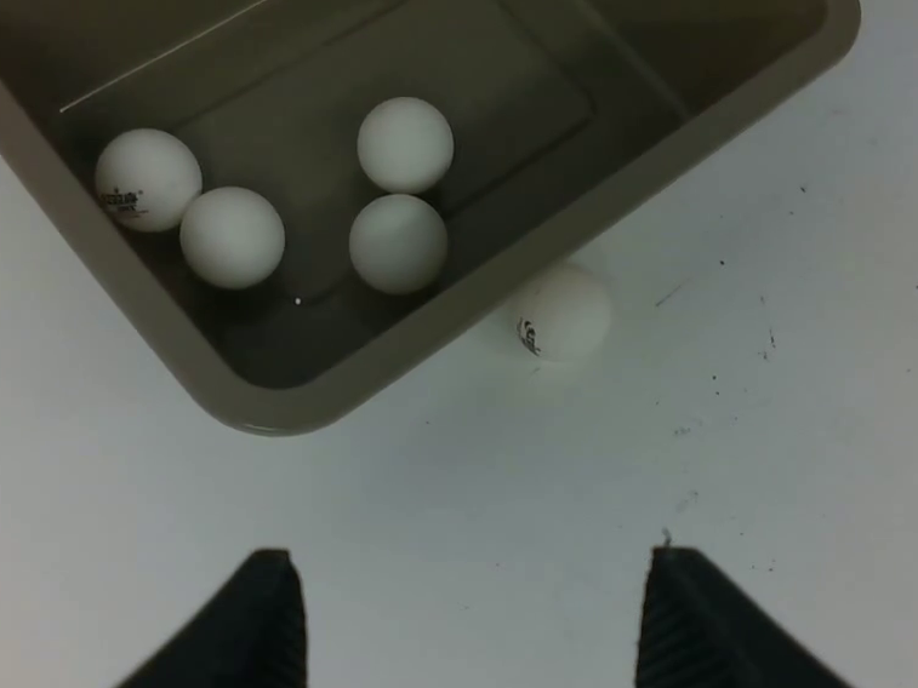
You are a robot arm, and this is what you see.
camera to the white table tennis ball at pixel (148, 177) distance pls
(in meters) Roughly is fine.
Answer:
0.41
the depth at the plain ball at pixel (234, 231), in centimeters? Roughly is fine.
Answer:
42
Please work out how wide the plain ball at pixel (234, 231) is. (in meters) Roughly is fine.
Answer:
0.04
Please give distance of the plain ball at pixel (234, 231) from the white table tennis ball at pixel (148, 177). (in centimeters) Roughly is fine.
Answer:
4
